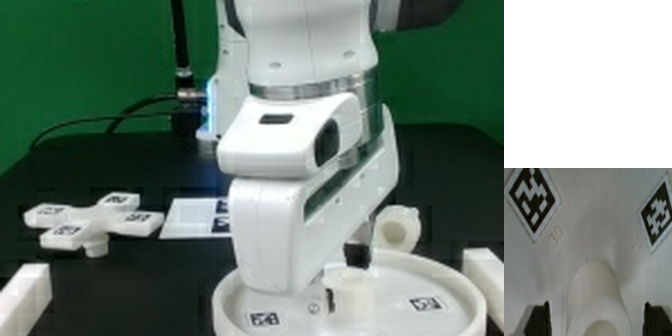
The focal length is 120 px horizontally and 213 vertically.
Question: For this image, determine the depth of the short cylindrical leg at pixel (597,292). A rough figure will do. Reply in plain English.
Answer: Its depth is about 7 centimetres.

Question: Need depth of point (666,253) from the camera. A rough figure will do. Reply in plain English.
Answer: It's 10 centimetres away.

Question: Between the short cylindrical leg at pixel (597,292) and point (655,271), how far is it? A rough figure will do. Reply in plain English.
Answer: Around 6 centimetres.

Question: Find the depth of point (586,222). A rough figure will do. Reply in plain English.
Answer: About 8 centimetres.

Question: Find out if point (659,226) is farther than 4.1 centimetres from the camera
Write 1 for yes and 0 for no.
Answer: 1

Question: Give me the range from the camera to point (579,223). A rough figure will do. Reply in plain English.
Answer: Depth: 8 centimetres.

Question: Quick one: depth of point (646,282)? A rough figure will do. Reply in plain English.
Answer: Estimated at 10 centimetres.

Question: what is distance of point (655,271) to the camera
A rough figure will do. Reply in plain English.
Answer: About 10 centimetres from the camera.

